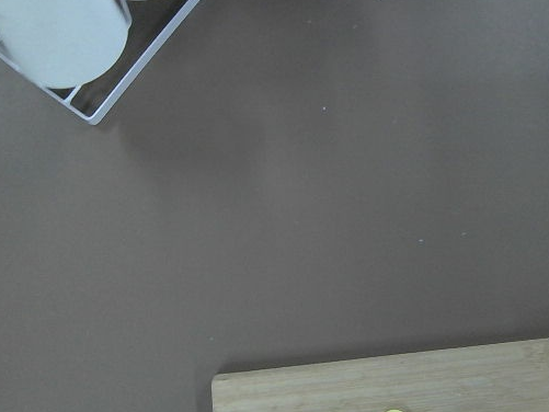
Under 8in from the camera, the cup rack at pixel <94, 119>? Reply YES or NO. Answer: NO
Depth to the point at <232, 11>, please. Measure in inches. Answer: ~17.2in
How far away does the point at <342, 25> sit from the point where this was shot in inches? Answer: ~17.2in
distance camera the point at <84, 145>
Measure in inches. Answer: ~16.3in
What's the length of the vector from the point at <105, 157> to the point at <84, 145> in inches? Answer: ~0.8in
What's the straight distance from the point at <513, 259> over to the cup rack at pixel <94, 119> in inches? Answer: ~14.0in
